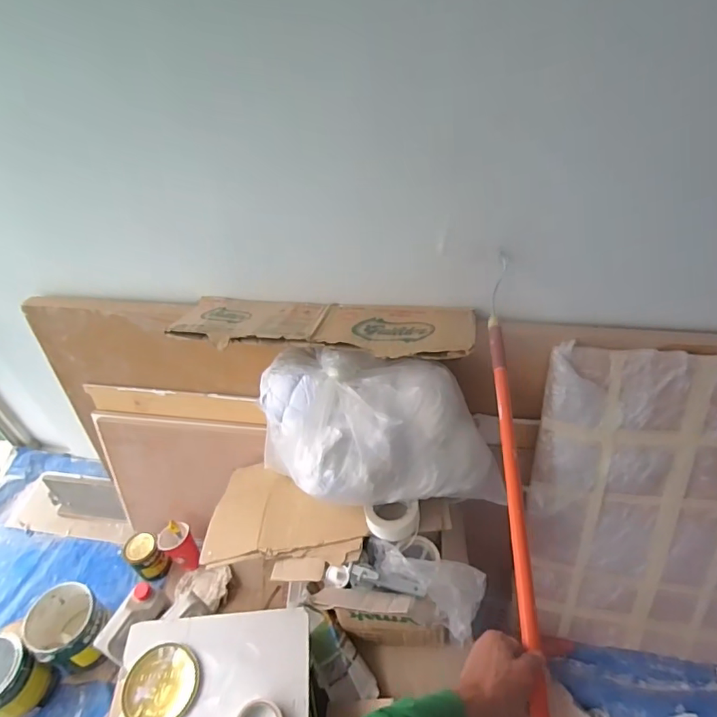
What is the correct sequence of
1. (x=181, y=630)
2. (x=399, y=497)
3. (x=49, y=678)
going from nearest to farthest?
(x=399, y=497)
(x=181, y=630)
(x=49, y=678)

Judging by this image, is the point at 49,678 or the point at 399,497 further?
the point at 49,678

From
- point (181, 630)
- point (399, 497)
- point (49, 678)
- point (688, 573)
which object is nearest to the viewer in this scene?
point (399, 497)

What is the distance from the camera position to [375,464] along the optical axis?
91.6 cm

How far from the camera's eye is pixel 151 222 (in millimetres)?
1283

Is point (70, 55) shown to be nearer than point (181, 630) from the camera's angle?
No

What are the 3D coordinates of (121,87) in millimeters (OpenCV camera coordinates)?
(-604, -692, 1246)

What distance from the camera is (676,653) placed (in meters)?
1.281

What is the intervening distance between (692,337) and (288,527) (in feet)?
3.199

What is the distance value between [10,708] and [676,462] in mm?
1748

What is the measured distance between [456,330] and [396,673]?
0.823 meters

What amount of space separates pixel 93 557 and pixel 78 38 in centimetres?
154.8

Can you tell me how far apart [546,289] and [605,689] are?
1036 millimetres

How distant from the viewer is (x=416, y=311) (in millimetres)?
1123

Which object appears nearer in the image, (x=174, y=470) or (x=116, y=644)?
(x=116, y=644)

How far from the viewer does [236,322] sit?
1.086m

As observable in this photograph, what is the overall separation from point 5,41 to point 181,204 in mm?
623

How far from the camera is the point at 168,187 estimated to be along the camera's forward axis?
1.266 m

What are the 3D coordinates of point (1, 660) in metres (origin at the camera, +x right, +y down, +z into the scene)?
(-0.934, 0.790, 1.279)

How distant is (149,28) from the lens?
122.4 centimetres

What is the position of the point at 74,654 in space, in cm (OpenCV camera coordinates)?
(-75.1, 78.2, 129.1)

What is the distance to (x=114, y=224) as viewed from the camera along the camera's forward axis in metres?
1.264

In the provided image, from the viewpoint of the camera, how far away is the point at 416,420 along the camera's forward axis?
951 millimetres
